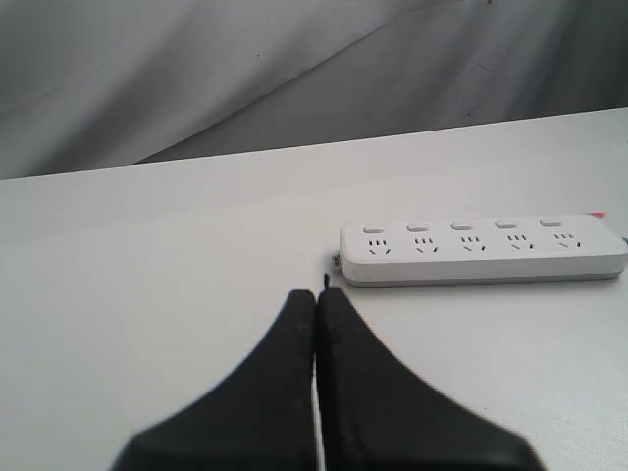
How far back from the lens is the power strip seen at (481, 250) in centimetres?
41.6
Given the spot at pixel (273, 365) and the spot at pixel (424, 34), return the one closer to the camera.
spot at pixel (273, 365)
I'm checking: the spot at pixel (484, 85) further than 270 cm from the camera? Yes or no?
No
Range to the spot at pixel (304, 103) in centimetres?
106.4
Compute the depth of the spot at pixel (486, 147) in camera coordinates. (Unit: centimetres)
69.8
Along the viewing direction, how far away is the spot at pixel (552, 167) in centimetres?
63.0
Please tell me the depth of the spot at pixel (284, 87) as seen from the camera. (Unit: centimetres)
102.9
